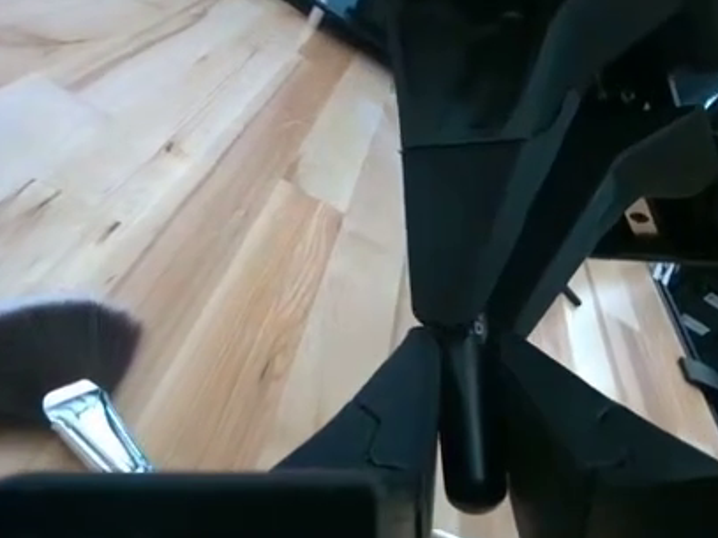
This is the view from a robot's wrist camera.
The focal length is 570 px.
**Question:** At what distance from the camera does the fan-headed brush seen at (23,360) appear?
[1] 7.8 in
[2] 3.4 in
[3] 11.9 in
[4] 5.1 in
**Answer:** 1

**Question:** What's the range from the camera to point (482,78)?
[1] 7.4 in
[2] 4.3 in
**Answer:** 2

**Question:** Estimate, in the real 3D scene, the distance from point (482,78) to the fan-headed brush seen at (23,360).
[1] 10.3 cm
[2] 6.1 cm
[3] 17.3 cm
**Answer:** 3

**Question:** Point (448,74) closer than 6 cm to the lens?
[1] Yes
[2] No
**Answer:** 2

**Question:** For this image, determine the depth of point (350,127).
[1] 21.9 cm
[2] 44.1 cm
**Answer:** 2

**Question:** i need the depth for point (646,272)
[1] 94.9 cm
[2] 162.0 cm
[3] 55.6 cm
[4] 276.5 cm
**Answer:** 3

